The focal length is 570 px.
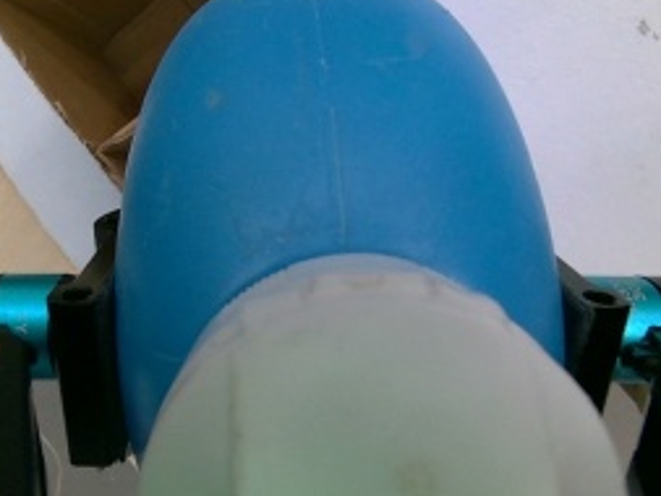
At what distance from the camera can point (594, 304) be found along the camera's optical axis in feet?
0.331

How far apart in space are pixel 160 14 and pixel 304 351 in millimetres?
381

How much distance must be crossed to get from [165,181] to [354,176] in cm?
3.1

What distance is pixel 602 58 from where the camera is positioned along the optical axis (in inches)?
15.51

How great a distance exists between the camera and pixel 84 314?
89 mm

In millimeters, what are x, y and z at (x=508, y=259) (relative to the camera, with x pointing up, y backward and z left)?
(-2, -95, -28)

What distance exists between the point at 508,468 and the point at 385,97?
0.059 m

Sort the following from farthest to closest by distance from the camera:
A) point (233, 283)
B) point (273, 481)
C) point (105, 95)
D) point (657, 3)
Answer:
point (657, 3), point (105, 95), point (233, 283), point (273, 481)

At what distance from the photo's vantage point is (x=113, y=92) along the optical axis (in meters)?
0.344

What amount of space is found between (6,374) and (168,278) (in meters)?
0.027

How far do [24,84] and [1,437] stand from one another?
417mm

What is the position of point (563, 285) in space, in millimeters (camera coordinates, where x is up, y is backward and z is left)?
(-7, -107, -41)

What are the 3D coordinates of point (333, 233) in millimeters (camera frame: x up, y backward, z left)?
(2, -85, 0)

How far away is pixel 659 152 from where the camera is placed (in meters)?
0.404

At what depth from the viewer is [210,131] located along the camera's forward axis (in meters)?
0.091

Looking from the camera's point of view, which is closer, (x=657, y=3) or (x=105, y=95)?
(x=105, y=95)

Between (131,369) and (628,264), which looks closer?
(131,369)

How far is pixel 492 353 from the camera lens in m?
0.068

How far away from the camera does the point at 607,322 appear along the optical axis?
10.0cm

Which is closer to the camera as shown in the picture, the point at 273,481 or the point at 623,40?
the point at 273,481

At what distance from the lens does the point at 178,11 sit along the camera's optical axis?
383 mm

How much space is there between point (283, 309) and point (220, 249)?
0.021 meters

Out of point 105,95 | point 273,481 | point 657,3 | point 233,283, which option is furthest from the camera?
point 657,3
